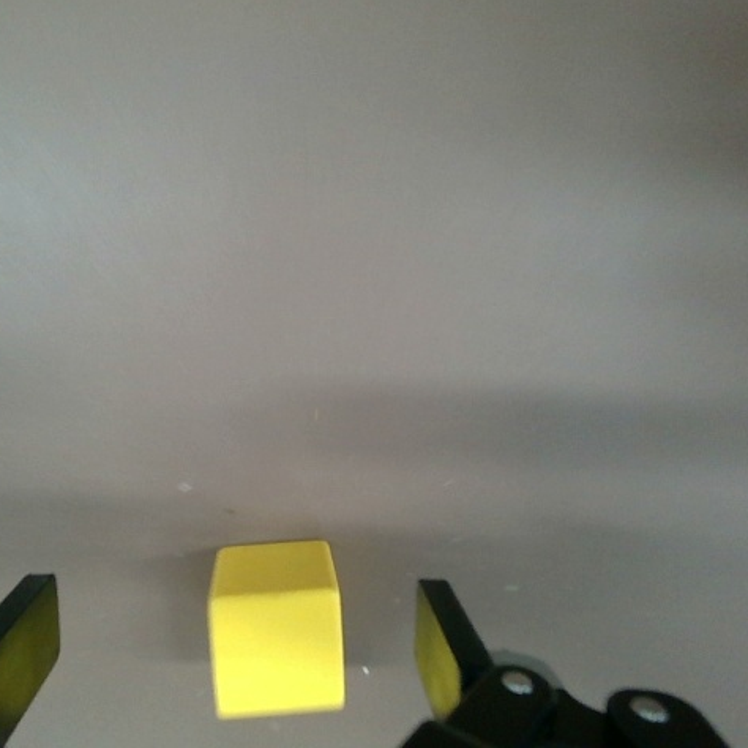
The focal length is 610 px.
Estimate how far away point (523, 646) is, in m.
0.274
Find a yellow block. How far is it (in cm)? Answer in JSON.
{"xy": [273, 594], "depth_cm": 22.5}
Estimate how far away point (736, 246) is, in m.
0.251
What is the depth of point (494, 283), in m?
0.252
